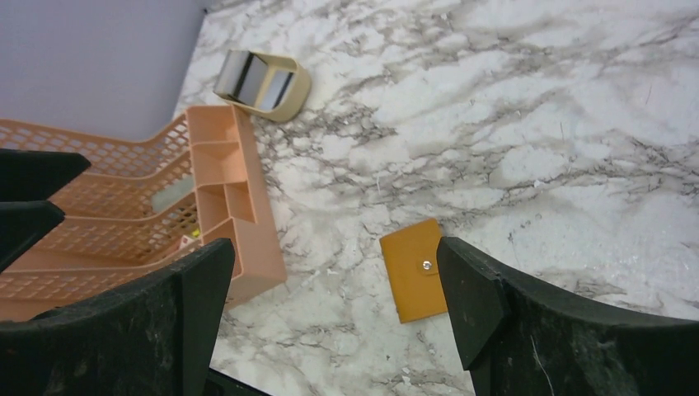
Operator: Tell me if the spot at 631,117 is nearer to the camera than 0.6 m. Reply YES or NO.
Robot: YES.
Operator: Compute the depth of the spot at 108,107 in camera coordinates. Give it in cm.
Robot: 72 cm.
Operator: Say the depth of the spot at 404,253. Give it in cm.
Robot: 42 cm.
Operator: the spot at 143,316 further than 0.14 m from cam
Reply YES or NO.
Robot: NO.
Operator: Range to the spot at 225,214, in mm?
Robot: 551 mm.
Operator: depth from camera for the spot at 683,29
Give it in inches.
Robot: 14 in.
